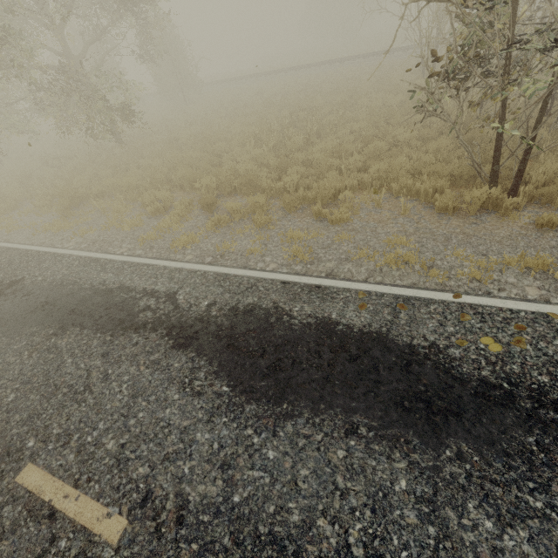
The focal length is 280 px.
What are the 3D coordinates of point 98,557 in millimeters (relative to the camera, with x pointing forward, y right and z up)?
(2375, -1533, -2371)

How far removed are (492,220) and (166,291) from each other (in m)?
6.27

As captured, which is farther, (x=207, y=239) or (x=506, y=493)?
(x=207, y=239)

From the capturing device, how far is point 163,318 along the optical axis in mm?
4504

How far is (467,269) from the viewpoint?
4.46 metres

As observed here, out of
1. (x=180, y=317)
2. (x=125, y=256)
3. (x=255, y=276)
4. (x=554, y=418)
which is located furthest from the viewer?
(x=125, y=256)

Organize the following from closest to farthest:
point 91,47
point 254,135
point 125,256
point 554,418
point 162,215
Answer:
1. point 554,418
2. point 125,256
3. point 162,215
4. point 254,135
5. point 91,47

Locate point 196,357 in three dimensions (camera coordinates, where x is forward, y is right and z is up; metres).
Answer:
(3.80, -1.12, -1.06)

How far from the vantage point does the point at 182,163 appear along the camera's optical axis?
10.1 m

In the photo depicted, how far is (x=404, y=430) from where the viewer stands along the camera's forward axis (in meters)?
2.72

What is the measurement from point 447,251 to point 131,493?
218 inches

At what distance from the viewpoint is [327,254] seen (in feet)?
17.8

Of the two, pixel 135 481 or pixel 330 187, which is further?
pixel 330 187

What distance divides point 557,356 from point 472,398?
3.76ft

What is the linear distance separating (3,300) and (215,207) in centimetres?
491

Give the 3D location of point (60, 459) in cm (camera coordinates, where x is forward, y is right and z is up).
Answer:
(305, -239, -197)

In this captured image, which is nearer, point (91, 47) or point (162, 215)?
point (162, 215)

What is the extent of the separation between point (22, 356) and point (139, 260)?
2574mm

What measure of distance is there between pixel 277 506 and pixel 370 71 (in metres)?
24.6

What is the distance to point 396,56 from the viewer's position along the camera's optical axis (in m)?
22.2

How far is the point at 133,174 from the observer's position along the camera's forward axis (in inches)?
431

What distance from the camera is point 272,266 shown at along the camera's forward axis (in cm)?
538

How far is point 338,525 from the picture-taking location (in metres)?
2.28
